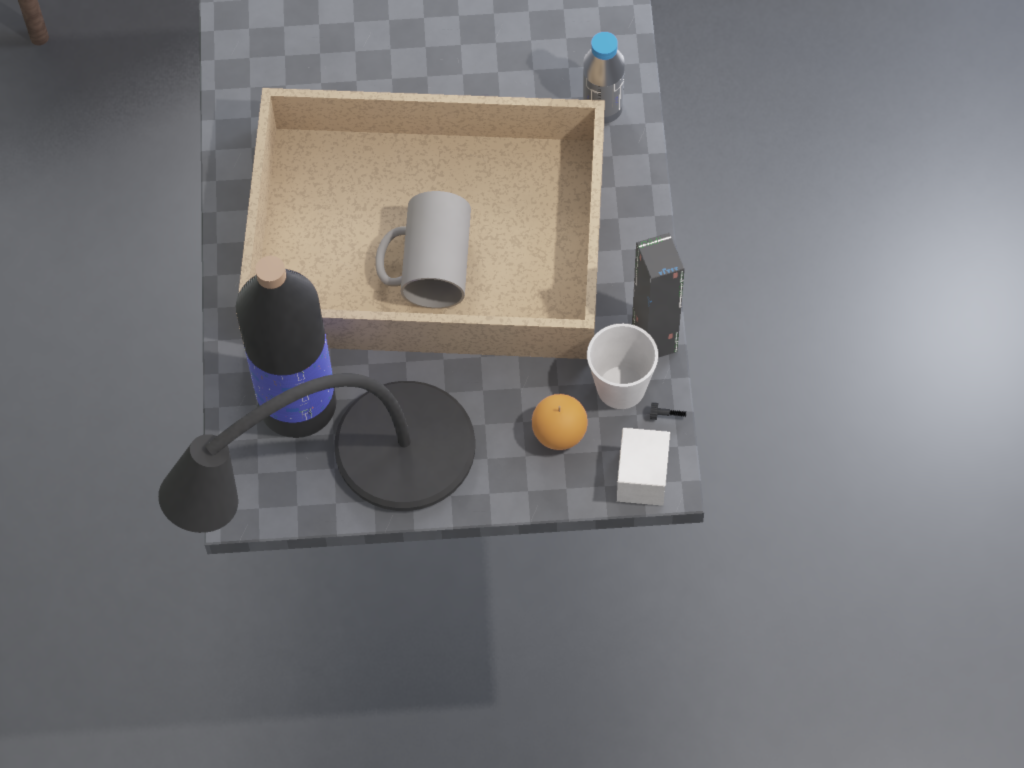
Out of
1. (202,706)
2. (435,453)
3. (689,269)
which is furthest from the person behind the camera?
(689,269)

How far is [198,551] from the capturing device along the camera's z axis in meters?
3.546

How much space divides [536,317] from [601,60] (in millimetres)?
307

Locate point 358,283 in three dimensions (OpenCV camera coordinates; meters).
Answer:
(-0.177, -0.116, 2.995)

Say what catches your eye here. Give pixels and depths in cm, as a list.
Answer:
- mug [431,250]: 292.9 cm
- bottle [285,345]: 271.2 cm

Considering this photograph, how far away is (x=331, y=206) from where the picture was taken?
304.2cm

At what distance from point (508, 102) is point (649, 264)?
1.132 feet

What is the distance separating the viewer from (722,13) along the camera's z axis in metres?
3.928

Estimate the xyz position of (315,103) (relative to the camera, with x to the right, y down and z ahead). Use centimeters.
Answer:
(-23.0, -32.9, 303.7)

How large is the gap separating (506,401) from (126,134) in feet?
3.775

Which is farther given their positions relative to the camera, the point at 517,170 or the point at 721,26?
the point at 721,26

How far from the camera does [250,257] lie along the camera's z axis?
2930mm

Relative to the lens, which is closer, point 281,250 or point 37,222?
point 281,250

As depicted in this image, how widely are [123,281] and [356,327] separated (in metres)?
0.916

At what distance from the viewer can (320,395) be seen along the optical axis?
2.849 meters

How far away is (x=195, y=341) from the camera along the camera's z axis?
369.2 centimetres

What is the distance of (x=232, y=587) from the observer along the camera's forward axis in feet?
11.552

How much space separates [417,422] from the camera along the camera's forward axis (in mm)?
2897
